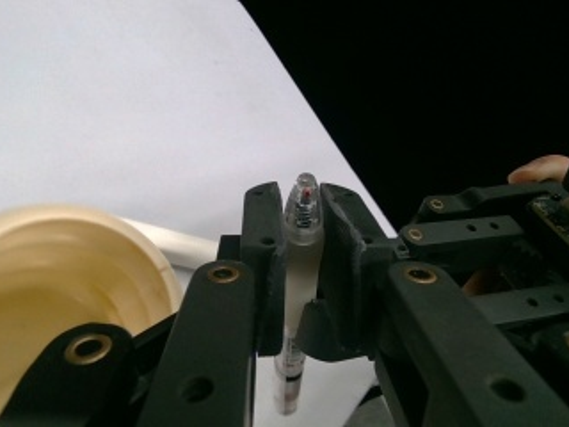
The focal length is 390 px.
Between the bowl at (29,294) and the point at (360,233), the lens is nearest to the point at (360,233).
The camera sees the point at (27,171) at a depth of 25.1 cm.
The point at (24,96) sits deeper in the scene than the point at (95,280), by 7.0 cm.
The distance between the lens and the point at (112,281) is 19.8 cm.
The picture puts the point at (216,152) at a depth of 37.7 cm.
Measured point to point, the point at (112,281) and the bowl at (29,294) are 6.2 cm apart.
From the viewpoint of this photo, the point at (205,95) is 40.7 cm away.
